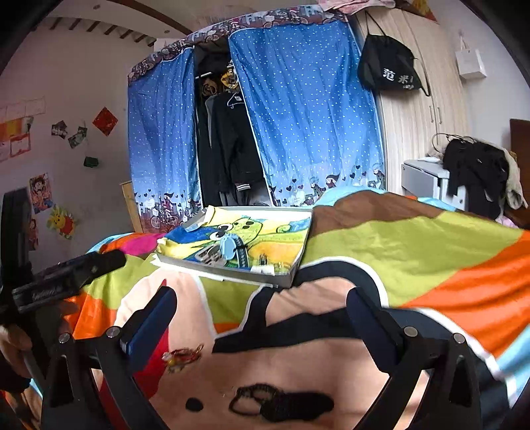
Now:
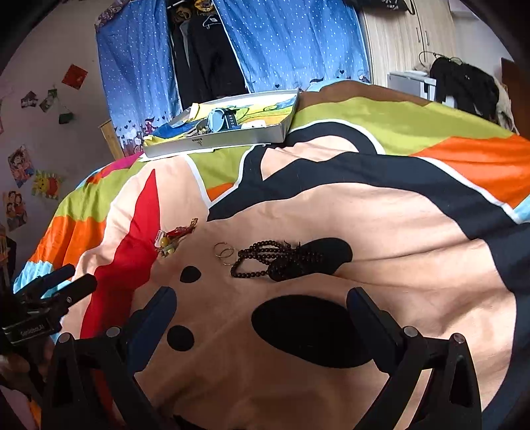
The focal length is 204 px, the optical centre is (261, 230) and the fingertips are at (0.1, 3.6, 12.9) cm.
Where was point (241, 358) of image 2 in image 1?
out of view
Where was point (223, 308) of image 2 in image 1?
out of view
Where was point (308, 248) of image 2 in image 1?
[297, 397]
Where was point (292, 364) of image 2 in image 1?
out of view
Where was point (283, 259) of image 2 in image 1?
[274, 403]
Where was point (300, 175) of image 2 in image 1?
[301, 328]
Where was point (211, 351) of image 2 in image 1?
out of view
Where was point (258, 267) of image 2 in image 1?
[252, 406]
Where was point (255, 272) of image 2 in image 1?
[250, 411]
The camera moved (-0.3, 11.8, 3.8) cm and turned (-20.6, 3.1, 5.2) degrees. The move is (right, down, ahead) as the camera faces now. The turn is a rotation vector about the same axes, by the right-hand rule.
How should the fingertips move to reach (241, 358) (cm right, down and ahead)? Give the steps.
Same point in image 1: out of view, so can't triangulate
Depth by eye ≈ 14.3 cm
Right of the camera ≈ -1.6 cm
Down from the camera ≈ 10.5 cm
Offset = (right, down, depth) - fingertips = (-1.6, 10.5, 14.3) - (0.1, 3.6, 12.9) = (-1.7, 6.9, 1.4) cm
Between the fingers? no
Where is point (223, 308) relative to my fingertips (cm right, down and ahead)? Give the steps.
Same point in image 1: out of view, so can't triangulate
Depth by eye ≈ 20.3 cm
Right of the camera ≈ -4.1 cm
Down from the camera ≈ 8.3 cm
Offset = (right, down, depth) - fingertips = (-4.1, 8.3, 20.3) - (0.1, 3.6, 12.9) = (-4.2, 4.7, 7.4) cm
Between the fingers? no
